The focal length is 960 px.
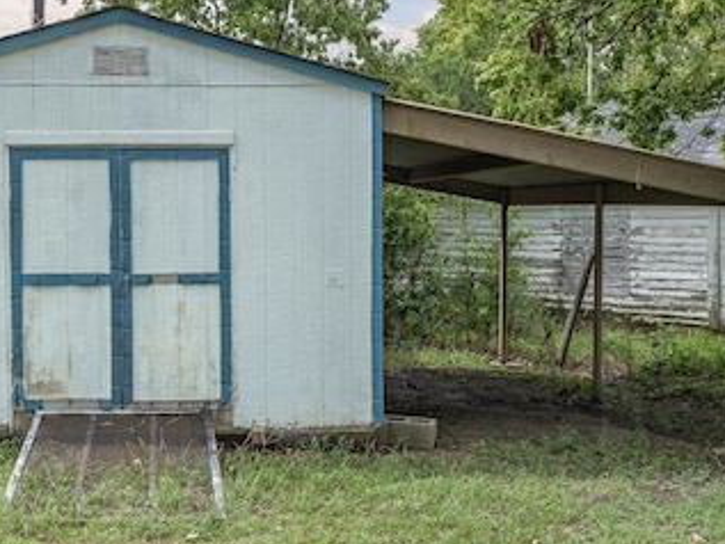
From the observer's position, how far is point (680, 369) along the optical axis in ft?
32.8

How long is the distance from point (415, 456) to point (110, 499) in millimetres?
2004

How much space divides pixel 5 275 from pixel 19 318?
28cm

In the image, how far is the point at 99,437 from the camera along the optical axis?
5366 mm

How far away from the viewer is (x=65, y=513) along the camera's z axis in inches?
172

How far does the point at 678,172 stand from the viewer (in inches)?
236

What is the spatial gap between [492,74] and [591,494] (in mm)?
5510

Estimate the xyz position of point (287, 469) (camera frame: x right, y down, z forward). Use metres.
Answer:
(-0.42, 1.09, 5.30)

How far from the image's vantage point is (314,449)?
5736mm

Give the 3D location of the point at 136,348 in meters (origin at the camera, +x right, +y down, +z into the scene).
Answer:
(-1.39, 0.47, 5.76)

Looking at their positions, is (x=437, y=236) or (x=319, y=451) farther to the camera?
(x=437, y=236)

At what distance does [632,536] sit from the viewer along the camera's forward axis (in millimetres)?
4526

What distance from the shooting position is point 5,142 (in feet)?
18.1

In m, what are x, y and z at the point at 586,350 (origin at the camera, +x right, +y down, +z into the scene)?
(2.35, 0.84, 10.76)

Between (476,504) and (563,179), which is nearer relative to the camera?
(476,504)

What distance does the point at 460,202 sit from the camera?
532 inches

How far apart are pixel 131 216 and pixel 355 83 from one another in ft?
5.22

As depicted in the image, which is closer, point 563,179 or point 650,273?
point 563,179

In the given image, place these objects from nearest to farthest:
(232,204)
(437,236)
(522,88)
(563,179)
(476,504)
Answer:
1. (476,504)
2. (232,204)
3. (563,179)
4. (522,88)
5. (437,236)

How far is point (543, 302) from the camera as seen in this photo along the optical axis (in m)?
12.8

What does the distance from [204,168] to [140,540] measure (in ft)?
8.01

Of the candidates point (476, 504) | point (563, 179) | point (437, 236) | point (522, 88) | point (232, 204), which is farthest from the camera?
point (437, 236)

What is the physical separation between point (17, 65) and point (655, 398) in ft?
19.3
